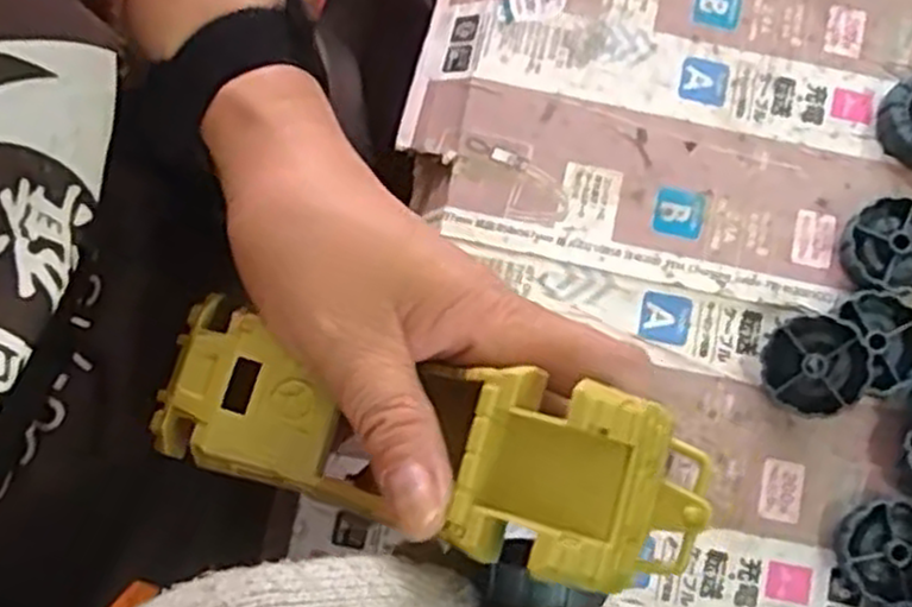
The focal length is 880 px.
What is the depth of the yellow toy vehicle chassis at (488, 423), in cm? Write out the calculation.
Opposite edges: (175, 367), (709, 521)
Physical size ≈ 16.3 cm
Size in the image = √((709 - 175)² + (521 - 367)²) = 556 px
Distance = focal length × physical size / size in the image = 880 × 16.3 / 556 = 25.8 cm
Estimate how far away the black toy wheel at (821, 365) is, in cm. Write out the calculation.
Opposite edges: (761, 365), (868, 365)
Physical size ≈ 4.1 cm
Size in the image = 868 - 761 = 107 px
Distance = focal length × physical size / size in the image = 880 × 4.1 / 107 = 33.7 cm
